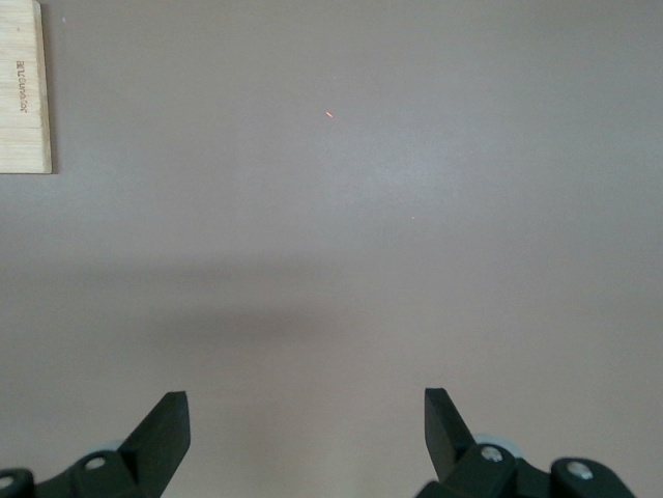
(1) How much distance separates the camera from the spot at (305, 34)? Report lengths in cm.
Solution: 57.4
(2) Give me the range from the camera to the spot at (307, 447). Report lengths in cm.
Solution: 64.8
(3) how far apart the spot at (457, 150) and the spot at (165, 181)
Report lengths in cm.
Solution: 43.8
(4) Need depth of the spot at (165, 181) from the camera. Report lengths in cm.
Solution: 59.9
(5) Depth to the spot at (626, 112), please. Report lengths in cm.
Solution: 58.5
